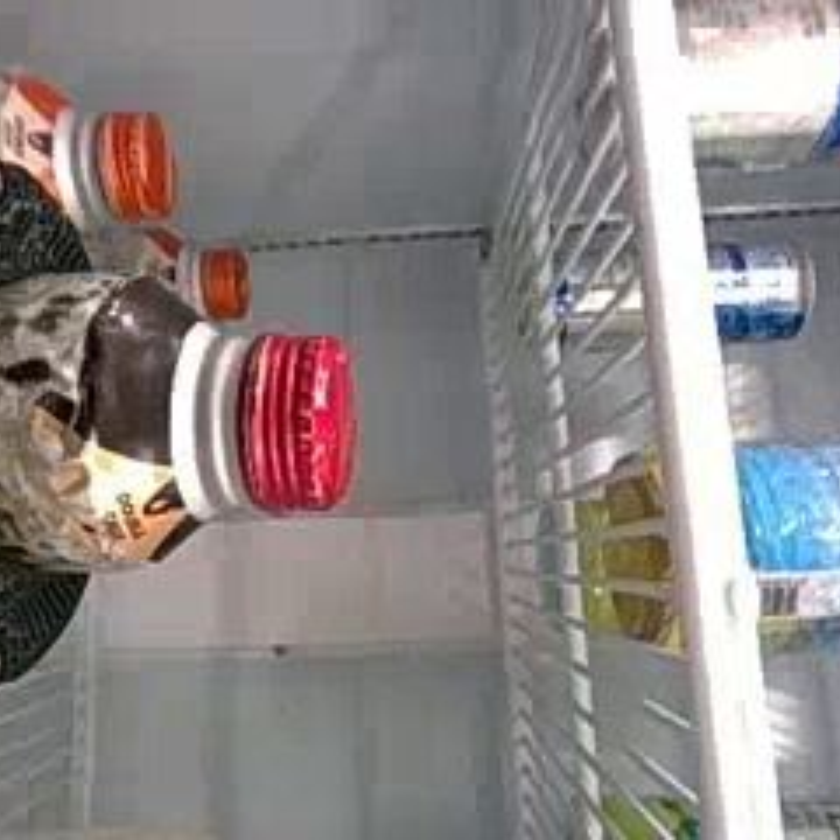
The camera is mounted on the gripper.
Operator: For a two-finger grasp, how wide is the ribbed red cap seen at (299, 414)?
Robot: 23 mm.
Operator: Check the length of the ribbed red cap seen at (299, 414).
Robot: 35 mm.
